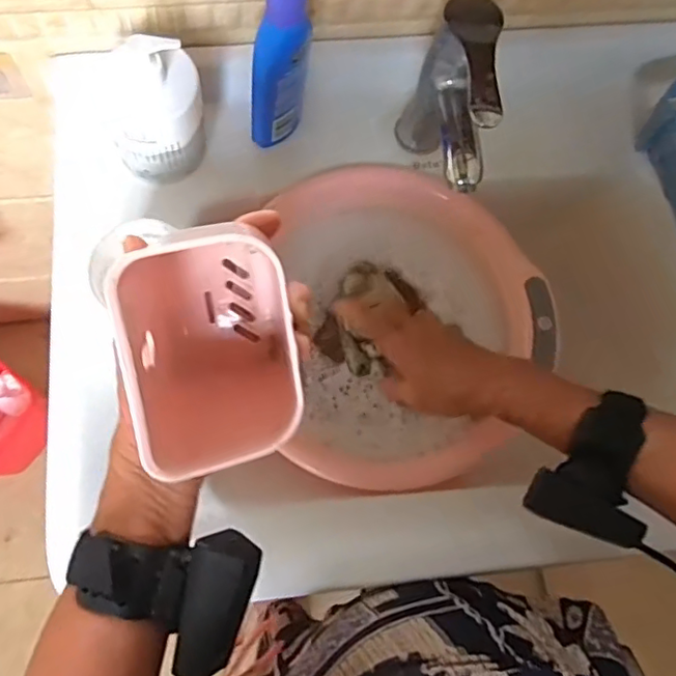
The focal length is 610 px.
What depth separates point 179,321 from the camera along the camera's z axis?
0.327 m

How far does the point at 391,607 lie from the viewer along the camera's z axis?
47.0 centimetres

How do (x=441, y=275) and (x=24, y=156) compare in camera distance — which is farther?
(x=24, y=156)

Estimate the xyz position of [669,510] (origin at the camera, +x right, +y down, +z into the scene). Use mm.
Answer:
(206, 105, 427)

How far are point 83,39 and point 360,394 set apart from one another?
42.0 cm

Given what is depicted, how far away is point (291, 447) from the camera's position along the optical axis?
0.544 metres

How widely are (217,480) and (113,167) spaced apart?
0.313 m

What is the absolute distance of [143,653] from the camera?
330 millimetres

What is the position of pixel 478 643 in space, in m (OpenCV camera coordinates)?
(0.083, 0.185, 0.414)

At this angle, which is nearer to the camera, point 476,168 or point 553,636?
point 553,636

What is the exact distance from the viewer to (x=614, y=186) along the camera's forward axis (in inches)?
26.15

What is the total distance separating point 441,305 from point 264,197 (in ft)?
0.662

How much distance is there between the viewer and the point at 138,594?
322 millimetres

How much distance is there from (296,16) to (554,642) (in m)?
0.469

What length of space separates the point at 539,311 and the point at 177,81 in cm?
38.5

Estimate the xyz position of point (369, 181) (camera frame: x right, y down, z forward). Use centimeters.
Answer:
(2.8, -15.8, 60.1)

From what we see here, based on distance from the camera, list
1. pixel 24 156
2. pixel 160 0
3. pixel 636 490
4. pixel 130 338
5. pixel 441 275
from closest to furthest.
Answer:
pixel 130 338, pixel 636 490, pixel 160 0, pixel 441 275, pixel 24 156

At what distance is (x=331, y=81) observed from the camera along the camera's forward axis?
626 mm

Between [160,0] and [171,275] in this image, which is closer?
[171,275]

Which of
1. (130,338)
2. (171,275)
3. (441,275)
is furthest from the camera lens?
(441,275)

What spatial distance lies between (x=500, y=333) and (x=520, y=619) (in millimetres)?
249

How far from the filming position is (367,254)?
615mm

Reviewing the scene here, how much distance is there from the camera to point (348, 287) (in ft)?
1.943
